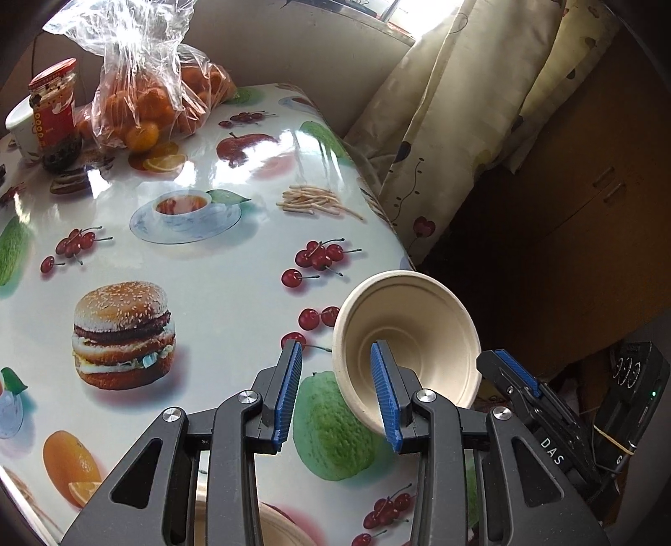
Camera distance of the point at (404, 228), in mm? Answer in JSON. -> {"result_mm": 467}
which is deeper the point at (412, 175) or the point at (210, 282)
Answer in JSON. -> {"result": "point at (412, 175)"}
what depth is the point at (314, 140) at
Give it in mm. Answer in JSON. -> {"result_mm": 323}
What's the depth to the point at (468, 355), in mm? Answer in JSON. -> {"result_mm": 194}
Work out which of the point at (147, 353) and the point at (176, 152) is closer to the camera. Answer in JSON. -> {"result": "point at (147, 353)"}
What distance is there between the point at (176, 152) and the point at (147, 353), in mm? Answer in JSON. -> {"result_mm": 229}
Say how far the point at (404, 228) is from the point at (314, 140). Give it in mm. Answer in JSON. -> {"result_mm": 237}
